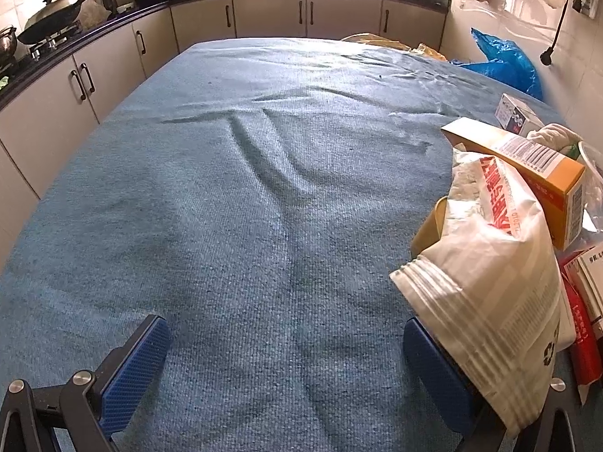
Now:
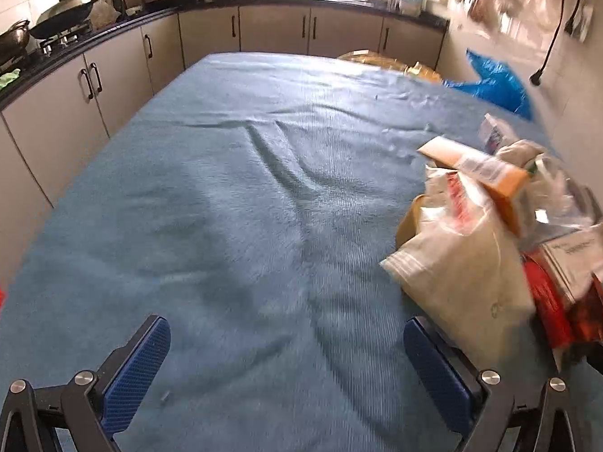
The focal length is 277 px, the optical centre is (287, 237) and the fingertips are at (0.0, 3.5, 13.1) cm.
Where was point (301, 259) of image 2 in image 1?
[289, 287]
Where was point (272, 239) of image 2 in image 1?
[252, 261]
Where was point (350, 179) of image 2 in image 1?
[353, 176]
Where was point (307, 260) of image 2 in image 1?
[297, 289]
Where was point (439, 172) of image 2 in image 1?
[470, 156]
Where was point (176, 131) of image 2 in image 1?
[150, 129]
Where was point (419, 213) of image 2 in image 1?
[444, 210]
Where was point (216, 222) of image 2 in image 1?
[186, 240]
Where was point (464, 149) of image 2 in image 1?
[498, 130]
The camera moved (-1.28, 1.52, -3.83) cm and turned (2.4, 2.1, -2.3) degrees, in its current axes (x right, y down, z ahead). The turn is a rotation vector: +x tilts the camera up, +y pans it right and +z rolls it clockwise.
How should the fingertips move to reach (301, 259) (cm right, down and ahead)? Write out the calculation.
In image 1: (289, 287)
Lens distortion: small
Corrected for the turn = (289, 287) rotated by (-2.4, -2.1, 2.3) degrees = (277, 299)
Disparity in y = 299 - 259 = 40 px
Pixels from centre = 299 - 237 = 62 px
Depth = (focal length * move down - pixels from centre * move ahead) / disparity = (277 * 1.52 - 62 * (-3.83)) / 40 = (421.04 - (-237.46)) / 40 = 658.5 / 40 = 16.5 cm
Right of the camera = (x - centre x) * depth / focal length = (301 - 287) * 16.5 / 277 = 0.8 cm
Down from the camera = (y - centre y) * depth / focal length = (259 - 237) * 16.5 / 277 = 1.3 cm
Offset = (right, down, depth) - fingertips = (0.8, 1.3, 16.5) - (0.0, 3.5, 13.1) = (0.8, -2.2, 3.4) cm
Between the fingers? no
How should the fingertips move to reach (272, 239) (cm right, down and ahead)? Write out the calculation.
In image 1: (252, 261)
Lens distortion: small
Corrected for the turn = (252, 261) rotated by (-2.4, -2.1, 2.3) degrees = (240, 271)
Disparity in x = 240 - 272 = -32 px
Pixels from centre = 240 - 287 = -47 px
Depth = (focal length * move right - pixels from centre * move ahead) / disparity = (277 * (-1.28) - (-47) * (-3.83)) / (-32) = (-354.56 - 180.01) / (-32) = -534.57 / (-32) = 16.7 cm
Right of the camera = (x - centre x) * depth / focal length = (272 - 287) * 16.7 / 277 = -0.9 cm
Down from the camera = (y - centre y) * depth / focal length = (239 - 237) * 16.7 / 277 = 0.1 cm
Offset = (right, down, depth) - fingertips = (-0.9, 0.1, 16.7) - (0.0, 3.5, 13.1) = (-0.9, -3.4, 3.6) cm
Between the fingers? no
